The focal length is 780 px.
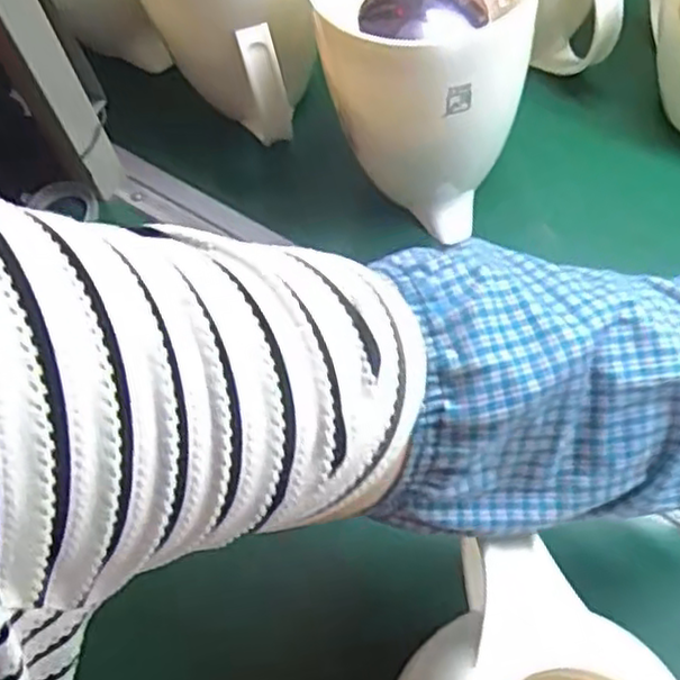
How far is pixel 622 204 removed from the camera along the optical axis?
2.107ft

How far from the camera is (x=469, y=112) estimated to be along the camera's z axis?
508 millimetres

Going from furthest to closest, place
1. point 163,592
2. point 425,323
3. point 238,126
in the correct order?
point 238,126, point 163,592, point 425,323

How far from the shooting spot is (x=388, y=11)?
1.736ft

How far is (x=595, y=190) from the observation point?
25.43 inches

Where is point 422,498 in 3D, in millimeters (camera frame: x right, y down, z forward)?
(32, 61, 300)

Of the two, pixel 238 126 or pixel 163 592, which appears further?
pixel 238 126

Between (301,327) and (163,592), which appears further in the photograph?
(163,592)

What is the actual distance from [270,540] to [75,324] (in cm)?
30.7

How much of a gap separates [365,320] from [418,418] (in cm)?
4.0

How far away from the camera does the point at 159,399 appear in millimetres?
214

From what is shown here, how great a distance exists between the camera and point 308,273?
0.269m

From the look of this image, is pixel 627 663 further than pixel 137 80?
No

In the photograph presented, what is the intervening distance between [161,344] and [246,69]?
1.383ft

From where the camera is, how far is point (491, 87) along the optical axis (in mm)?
492

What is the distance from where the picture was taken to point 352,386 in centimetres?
25.2

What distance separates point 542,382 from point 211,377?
12.1cm

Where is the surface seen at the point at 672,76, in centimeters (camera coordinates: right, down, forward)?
(25.7, -20.3, 58.6)

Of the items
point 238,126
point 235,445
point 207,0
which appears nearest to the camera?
point 235,445

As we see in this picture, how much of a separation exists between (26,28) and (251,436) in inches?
17.10

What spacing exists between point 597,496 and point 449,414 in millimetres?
81

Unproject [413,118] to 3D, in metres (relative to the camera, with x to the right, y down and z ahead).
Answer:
(0.050, -0.149, 0.520)

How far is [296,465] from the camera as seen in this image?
0.249m
